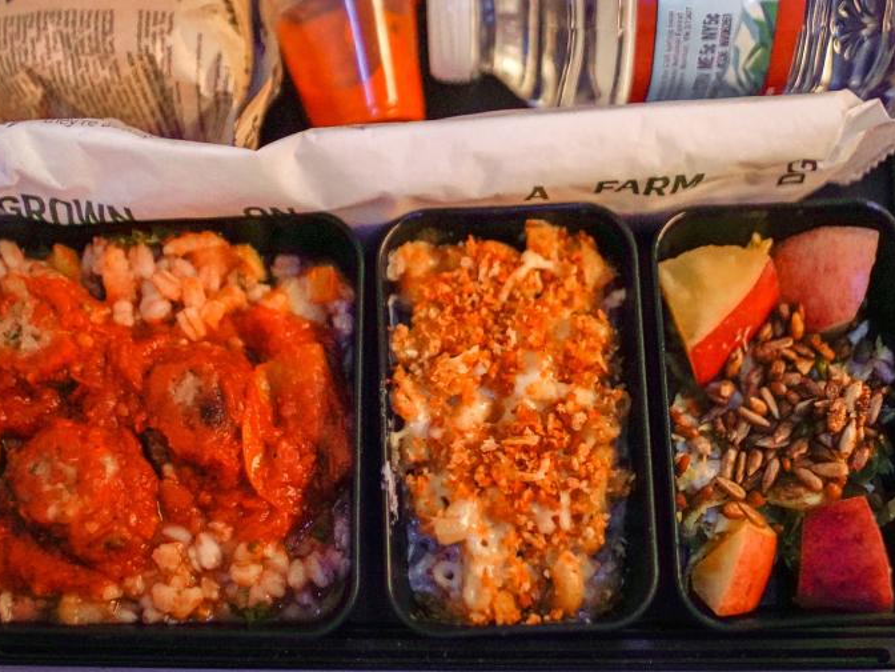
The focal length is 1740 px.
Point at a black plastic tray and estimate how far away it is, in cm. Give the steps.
Location: (629, 372)
Endpoints: (513, 208), (561, 632)
Apparent size = √((561 - 513)² + (632 - 208)²) = 427 px
Real size ≈ 10.2 cm
Distance from the camera = focal length × real size / apparent size = 1740 × 10.2 / 427 = 41.6 cm
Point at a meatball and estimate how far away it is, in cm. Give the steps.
Location: (87, 492)
Endpoints: (29, 440), (145, 546)
Apparent size = √((145 - 29)² + (546 - 440)²) = 157 px
Real size ≈ 3.6 cm
Distance from the camera = focal length × real size / apparent size = 1740 × 3.6 / 157 = 39.9 cm
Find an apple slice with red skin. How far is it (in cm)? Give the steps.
Location: (718, 300)
Endpoints: (693, 374), (741, 246)
Apparent size = √((741 - 693)² + (374 - 246)²) = 137 px
Real size ≈ 3.3 cm
Distance from the camera = focal length × real size / apparent size = 1740 × 3.3 / 137 = 41.9 cm
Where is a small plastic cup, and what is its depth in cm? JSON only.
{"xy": [353, 40], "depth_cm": 44.1}
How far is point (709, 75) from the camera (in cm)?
42.0
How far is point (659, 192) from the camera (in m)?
0.425
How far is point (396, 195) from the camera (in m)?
0.418
